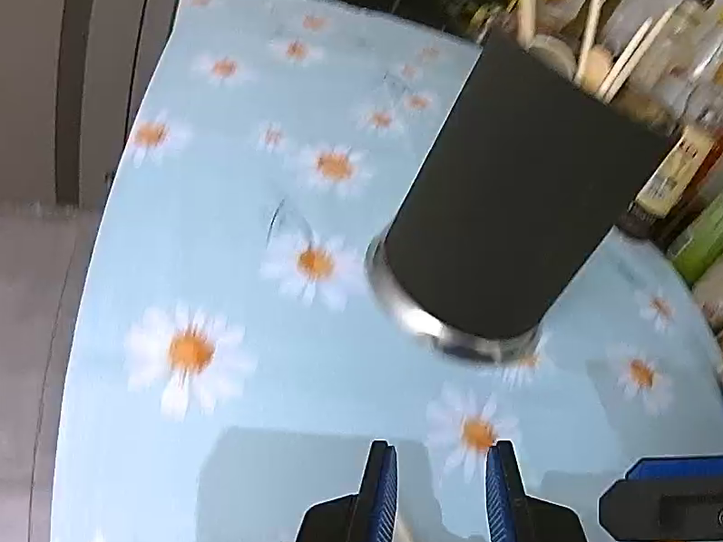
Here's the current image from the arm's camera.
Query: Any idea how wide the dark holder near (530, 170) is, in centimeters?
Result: 9.7 centimeters
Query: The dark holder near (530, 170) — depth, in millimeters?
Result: 243 millimeters
